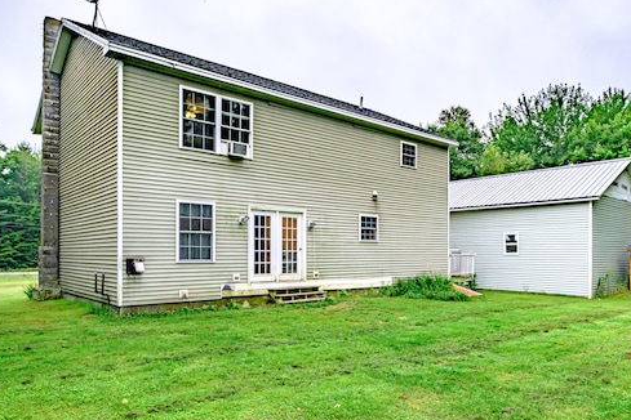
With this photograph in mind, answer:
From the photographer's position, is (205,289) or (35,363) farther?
(205,289)

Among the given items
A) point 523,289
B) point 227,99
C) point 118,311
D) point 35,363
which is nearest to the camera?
point 35,363

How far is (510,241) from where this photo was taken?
1594cm

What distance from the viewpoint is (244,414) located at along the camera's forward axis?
3577 mm

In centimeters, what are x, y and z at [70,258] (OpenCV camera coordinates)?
(-608, 121, 1121)

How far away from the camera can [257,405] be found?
3.79m

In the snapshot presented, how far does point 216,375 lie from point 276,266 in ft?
20.0

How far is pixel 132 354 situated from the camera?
559 cm

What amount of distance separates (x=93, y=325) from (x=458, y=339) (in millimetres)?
6006

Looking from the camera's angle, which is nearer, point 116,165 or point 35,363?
point 35,363

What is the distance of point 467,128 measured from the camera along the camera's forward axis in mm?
35972

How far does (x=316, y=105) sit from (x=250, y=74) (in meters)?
2.45

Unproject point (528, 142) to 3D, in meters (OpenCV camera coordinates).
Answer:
(17.44, -5.53, 35.82)

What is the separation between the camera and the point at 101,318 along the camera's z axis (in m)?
8.19

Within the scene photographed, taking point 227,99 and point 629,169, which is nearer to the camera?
point 227,99

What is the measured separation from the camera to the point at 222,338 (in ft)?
21.5

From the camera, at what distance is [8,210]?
119ft

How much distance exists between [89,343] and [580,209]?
14.4 m

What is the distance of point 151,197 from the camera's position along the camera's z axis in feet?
29.5

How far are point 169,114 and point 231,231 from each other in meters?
2.79

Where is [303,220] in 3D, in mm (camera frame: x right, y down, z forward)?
(-287, 288, 11347)

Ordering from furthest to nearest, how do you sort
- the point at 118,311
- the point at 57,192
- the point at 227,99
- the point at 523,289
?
the point at 523,289, the point at 57,192, the point at 227,99, the point at 118,311

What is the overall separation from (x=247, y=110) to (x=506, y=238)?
35.3ft
